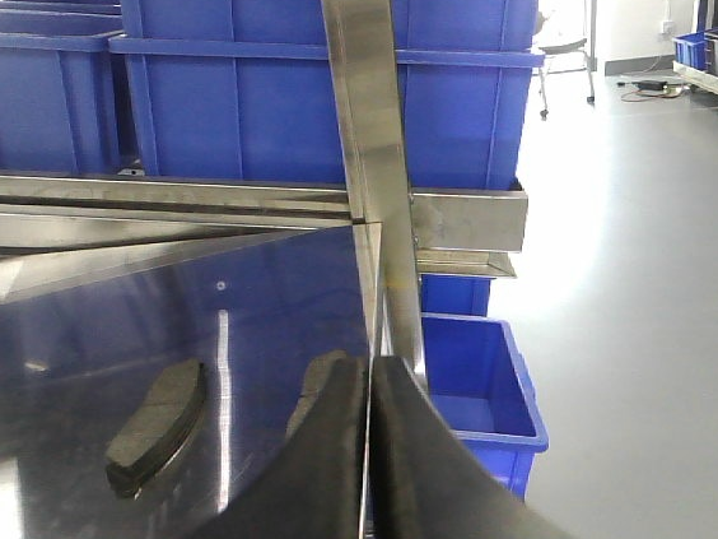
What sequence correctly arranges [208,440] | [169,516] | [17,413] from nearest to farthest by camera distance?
[169,516]
[208,440]
[17,413]

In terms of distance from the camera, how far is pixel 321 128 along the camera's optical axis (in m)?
0.718

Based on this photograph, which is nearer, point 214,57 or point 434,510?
point 434,510

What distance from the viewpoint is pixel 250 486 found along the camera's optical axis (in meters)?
0.076

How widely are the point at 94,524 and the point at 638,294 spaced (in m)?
2.107

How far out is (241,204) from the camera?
0.718m

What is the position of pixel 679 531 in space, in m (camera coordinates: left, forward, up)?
(-0.646, 1.299, -0.530)

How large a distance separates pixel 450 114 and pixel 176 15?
0.318 metres

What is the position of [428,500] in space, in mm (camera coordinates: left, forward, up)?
(-8, 73, -26)

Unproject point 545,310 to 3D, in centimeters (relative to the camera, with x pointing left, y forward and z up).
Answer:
(-61.9, 210.1, -13.5)

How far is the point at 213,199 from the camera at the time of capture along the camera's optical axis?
717 mm

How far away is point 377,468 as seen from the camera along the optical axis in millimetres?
104

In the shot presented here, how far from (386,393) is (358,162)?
0.552 metres

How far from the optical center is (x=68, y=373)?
0.466m

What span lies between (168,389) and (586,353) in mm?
1664

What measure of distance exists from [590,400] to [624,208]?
1405 millimetres

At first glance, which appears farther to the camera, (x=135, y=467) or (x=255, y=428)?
(x=255, y=428)

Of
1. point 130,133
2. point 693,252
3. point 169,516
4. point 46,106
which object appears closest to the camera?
point 169,516

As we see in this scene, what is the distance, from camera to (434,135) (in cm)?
72.4

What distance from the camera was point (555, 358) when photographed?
1.859m

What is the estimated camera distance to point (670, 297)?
2.104m

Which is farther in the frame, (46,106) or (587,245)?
(587,245)

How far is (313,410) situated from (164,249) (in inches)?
23.85
